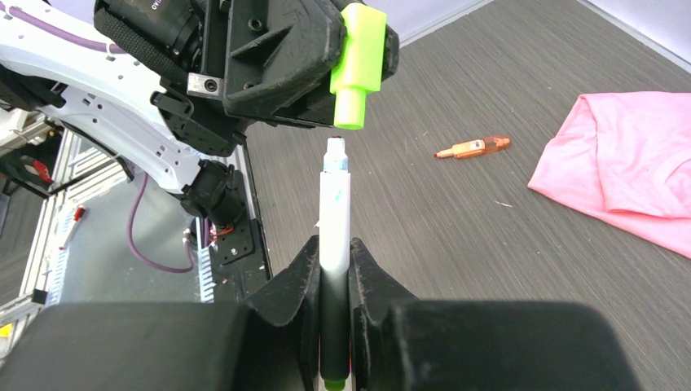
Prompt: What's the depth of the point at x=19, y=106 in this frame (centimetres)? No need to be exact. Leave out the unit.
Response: 39

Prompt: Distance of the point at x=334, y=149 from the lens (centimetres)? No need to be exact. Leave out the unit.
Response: 10

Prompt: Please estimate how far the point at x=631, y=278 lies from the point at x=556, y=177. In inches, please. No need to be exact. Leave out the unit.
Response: 6

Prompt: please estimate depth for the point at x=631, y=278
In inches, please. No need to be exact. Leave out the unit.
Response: 16

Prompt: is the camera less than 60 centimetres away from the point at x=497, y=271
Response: yep

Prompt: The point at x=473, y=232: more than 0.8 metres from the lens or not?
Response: nope

